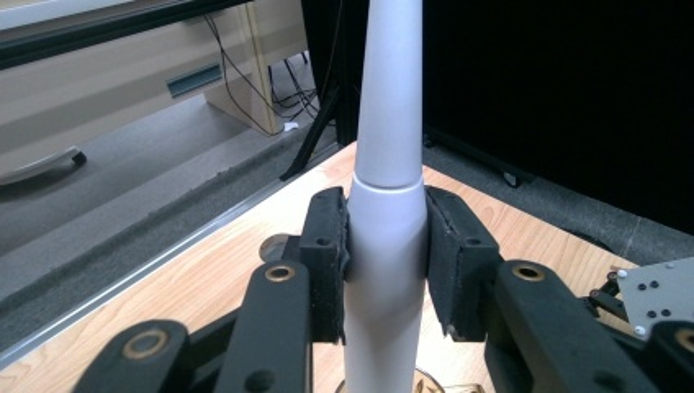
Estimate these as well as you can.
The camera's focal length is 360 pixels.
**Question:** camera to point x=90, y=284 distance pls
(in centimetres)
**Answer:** 114.7

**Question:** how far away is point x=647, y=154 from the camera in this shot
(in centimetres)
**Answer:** 93.9

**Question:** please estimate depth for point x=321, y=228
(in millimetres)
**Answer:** 83

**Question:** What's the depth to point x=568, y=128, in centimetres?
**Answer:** 103.4

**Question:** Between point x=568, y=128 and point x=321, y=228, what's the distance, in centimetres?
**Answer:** 117.3

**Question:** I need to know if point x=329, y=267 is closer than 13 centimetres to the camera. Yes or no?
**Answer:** yes

